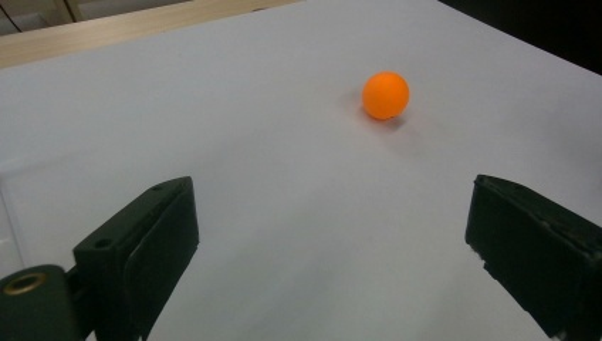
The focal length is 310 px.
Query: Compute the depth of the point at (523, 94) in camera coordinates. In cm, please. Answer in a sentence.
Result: The camera is 33.6 cm from the point at (523, 94).
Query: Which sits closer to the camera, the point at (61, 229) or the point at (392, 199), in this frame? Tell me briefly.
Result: Looks like the point at (61, 229).
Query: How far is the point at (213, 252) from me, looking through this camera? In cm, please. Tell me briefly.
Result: 18.2 cm from the camera.
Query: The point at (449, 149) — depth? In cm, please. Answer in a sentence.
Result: That's 26.4 cm.
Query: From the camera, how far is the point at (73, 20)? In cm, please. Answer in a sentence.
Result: I'd say 118.2 cm.
